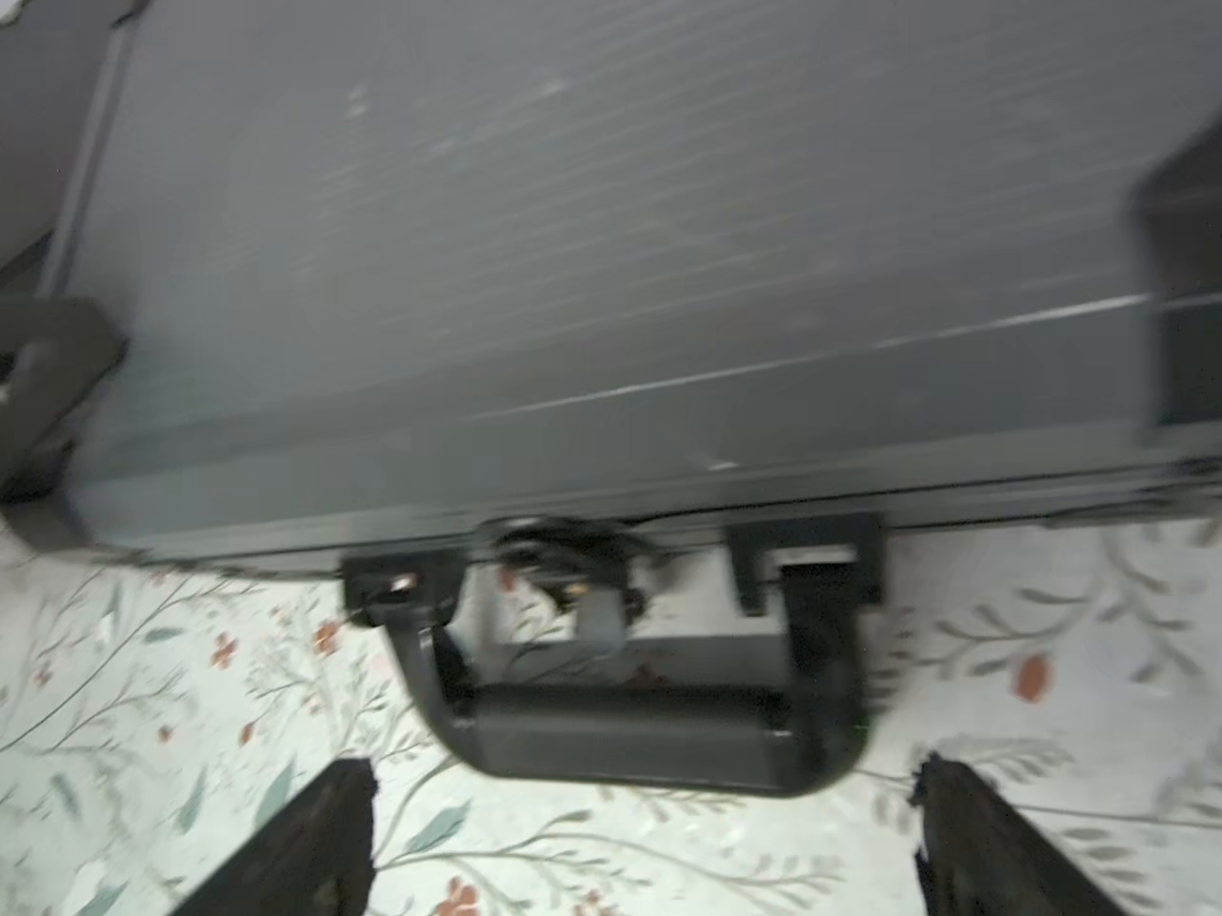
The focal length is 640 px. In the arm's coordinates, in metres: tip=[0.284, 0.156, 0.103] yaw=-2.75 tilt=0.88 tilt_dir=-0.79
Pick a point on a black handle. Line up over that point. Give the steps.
Black handle: pixel (766, 741)
Going straight down, the gripper lands at: (770, 753)
Offset right in the image ≈ 0.000 m
Offset up in the image ≈ 0.002 m
Image right, in the arm's axes = (cos(yaw), sin(yaw)) = (cos(-2.75), sin(-2.75)) = (-0.924, -0.382)
Image up, in the arm's axes = (-sin(yaw), cos(yaw)) = (0.382, -0.924)
Move = offset right × image right + offset up × image up = 0.000 × (-0.924, -0.382) + 0.002 × (0.382, -0.924) = (0.001, -0.002) m
Goal = tip + move = (0.284, 0.156) + (0.001, -0.002) = (0.285, 0.154) m
Distance to move = √(0.001² + (-0.002)²) = 0.002 m
Lined up to begin with (within 0.02 m)? 0.002 < 0.02, so yes
